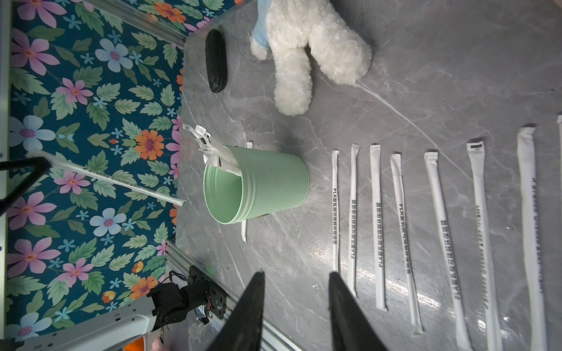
1. What is the depth gap between the gripper fingertips and the teddy bear at pixel x=303, y=45, along the approach direction only, in centimeters? A rough figure will do.
That'd be 31 centimeters.
2. Sideways distance, fingertips to the teddy bear at pixel x=303, y=45, in centimeters? A rough figure will do.
Close to 2 centimeters to the right.
3. To get the teddy bear at pixel x=303, y=45 straight ahead of the gripper, up or down in its camera view?
Looks like up.
